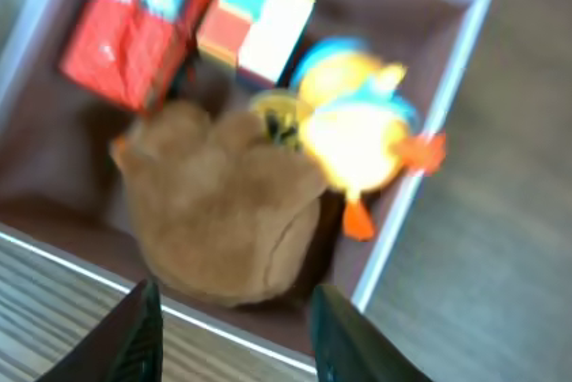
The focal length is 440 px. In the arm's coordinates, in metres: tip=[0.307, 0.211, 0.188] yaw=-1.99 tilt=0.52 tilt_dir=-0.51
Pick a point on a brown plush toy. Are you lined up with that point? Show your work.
Brown plush toy: pixel (224, 191)
Spot straight below the gripper: (235, 234)
Gap right in the picture: about -0.005 m
Gap up in the picture: about 0.019 m
Picture right, in the arm's axes = (cos(yaw), sin(yaw)) = (cos(-1.99), sin(-1.99)) = (-0.407, -0.913)
Picture up, in the arm's axes = (-sin(yaw), cos(yaw)) = (0.913, -0.407)
Move = gap right * picture right + gap up * picture up = -0.005 * (-0.407, -0.913) + 0.019 * (0.913, -0.407) = (0.019, -0.003) m
New position = tip + move = (0.307, 0.211) + (0.019, -0.003) = (0.326, 0.208) m
Length of the move = sqrt(0.019^2 + (-0.003)^2) = 0.019 m
Lined up (within 0.02 m)? 0.019 < 0.02, so yes
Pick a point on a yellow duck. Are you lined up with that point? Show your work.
Yellow duck: pixel (356, 131)
Spot straight below the gripper: (235, 234)
Gap right in the picture: about 0.058 m
Gap up in the picture: about 0.048 m
Picture right, in the arm's axes = (cos(yaw), sin(yaw)) = (cos(-1.99), sin(-1.99)) = (-0.407, -0.913)
Picture up, in the arm's axes = (-sin(yaw), cos(yaw)) = (0.913, -0.407)
Move = gap right * picture right + gap up * picture up = 0.058 * (-0.407, -0.913) + 0.048 * (0.913, -0.407) = (0.020, -0.072) m
New position = tip + move = (0.307, 0.211) + (0.020, -0.072) = (0.327, 0.139) m
Length of the move = sqrt(0.020^2 + (-0.072)^2) = 0.075 m
Lined up (within 0.02 m)? 0.075 >= 0.02, so no
